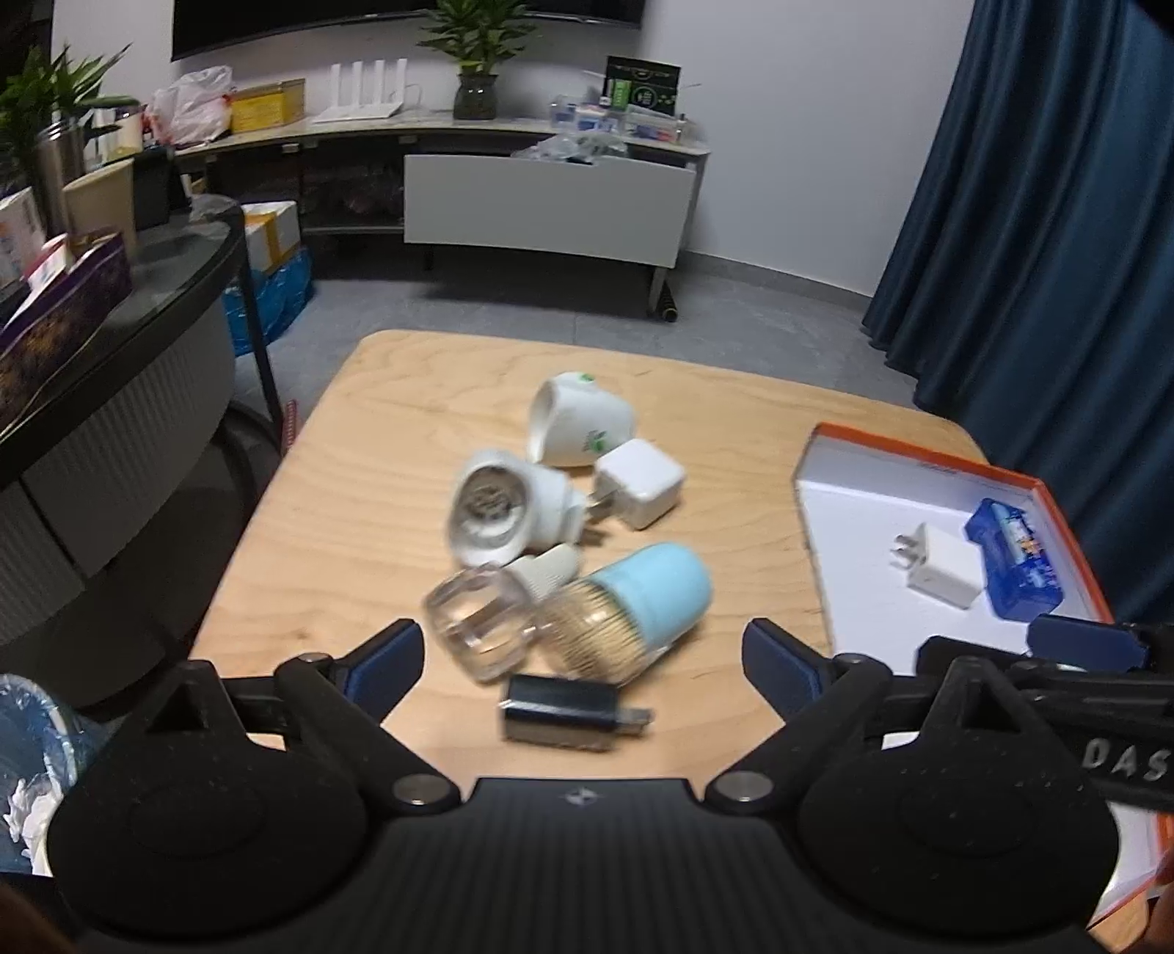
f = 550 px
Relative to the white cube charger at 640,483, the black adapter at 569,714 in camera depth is closer.
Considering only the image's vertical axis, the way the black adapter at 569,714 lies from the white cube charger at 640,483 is down.
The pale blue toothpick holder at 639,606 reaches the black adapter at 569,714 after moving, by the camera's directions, 2.8 centimetres to the left, 3.6 centimetres down and 2.8 centimetres back.
